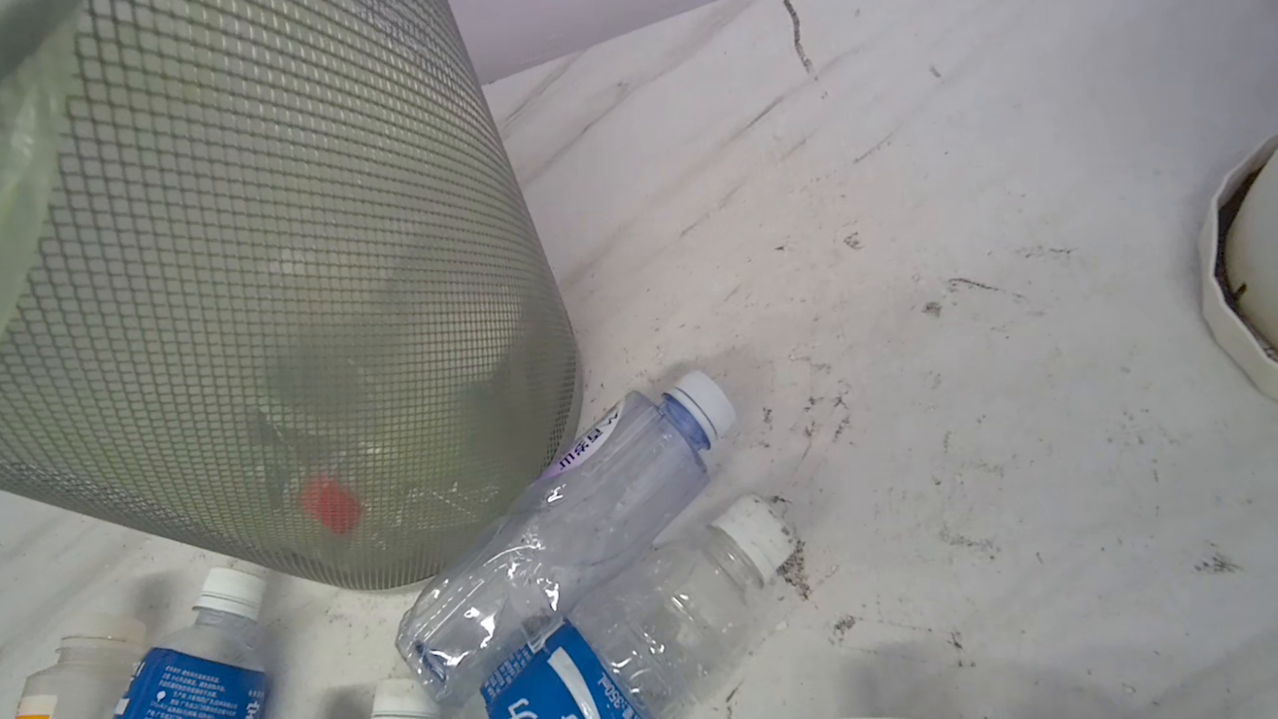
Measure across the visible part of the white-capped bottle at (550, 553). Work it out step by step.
Actual size ≈ 18.1 cm
Edge pixels: (420, 679), (721, 389)
Size in pixels = √((721 - 420)² + (679 - 389)²) = 418 px
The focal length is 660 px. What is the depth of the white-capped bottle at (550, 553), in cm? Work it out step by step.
Depth = focal length · actual size / size in pixels = 660 · 18.1 / 418 = 28.6 cm
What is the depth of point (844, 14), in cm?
42.4
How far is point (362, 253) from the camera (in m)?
0.194
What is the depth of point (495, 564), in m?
0.289
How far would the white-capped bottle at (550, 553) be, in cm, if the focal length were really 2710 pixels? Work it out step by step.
Depth = focal length · actual size / size in pixels = 2710 · 18.1 / 418 = 117.3 cm
